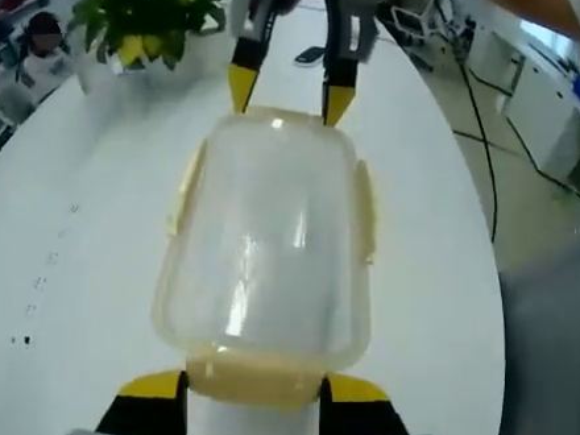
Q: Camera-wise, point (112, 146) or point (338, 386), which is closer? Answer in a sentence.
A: Pretty sure it's point (338, 386).
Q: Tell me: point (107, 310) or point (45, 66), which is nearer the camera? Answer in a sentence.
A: Point (107, 310) is nearer.
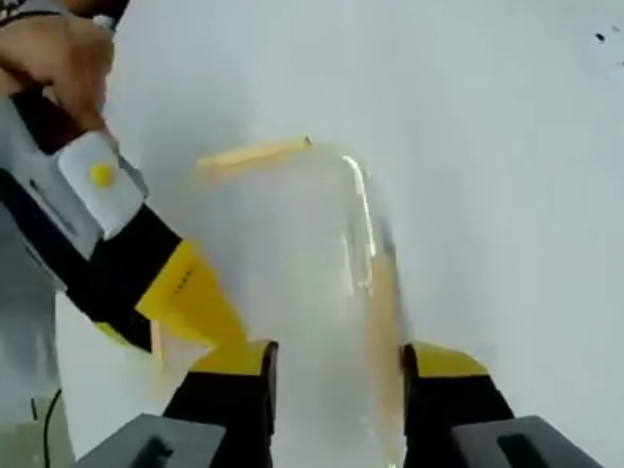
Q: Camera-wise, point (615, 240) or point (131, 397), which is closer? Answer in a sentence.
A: Pretty sure it's point (615, 240).
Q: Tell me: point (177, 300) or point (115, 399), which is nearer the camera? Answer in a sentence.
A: Point (177, 300) is nearer.
